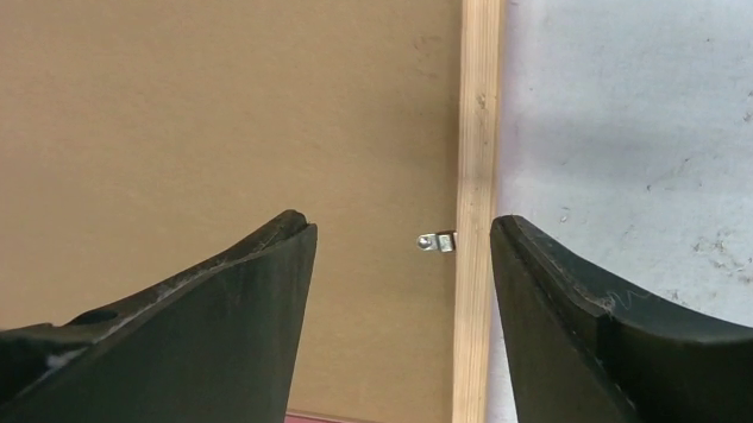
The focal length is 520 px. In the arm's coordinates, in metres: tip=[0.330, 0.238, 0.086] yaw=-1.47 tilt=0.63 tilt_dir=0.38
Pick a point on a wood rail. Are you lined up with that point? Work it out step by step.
Wood rail: at (484, 50)
Where the gripper would land if lowered vertically: (437, 153)
Error right in the image ≈ 0.018 m
Error up in the image ≈ 0.043 m
Image right, in the arm's axes = (cos(yaw), sin(yaw)) = (cos(-1.47), sin(-1.47)) = (0.101, -0.995)
Image up, in the arm's axes = (-sin(yaw), cos(yaw)) = (0.995, 0.101)
Move = error right × image right + error up × image up = 0.018 × (0.101, -0.995) + 0.043 × (0.995, 0.101) = (0.045, -0.014) m
New position = tip + move = (0.330, 0.238) + (0.045, -0.014) = (0.375, 0.224) m
Length of the move = √(0.045² + (-0.014)²) = 0.047 m
Lined up (within 0.02 m)? 0.047 ≥ 0.02, so no
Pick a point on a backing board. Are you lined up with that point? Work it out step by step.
Backing board: at (183, 50)
Where the gripper would land if lowered vertically: (437, 153)
Error right in the image ≈ -0.115 m
Error up in the image ≈ 0.042 m
Image right, in the arm's axes = (cos(yaw), sin(yaw)) = (cos(-1.47), sin(-1.47)) = (0.101, -0.995)
Image up, in the arm's axes = (-sin(yaw), cos(yaw)) = (0.995, 0.101)
Move = error right × image right + error up × image up = -0.115 × (0.101, -0.995) + 0.042 × (0.995, 0.101) = (0.030, 0.119) m
New position = tip + move = (0.330, 0.238) + (0.030, 0.119) = (0.360, 0.357) m
Length of the move = √(0.030² + 0.119²) = 0.123 m
Lined up (within 0.02 m)? 0.123 ≥ 0.02, so no
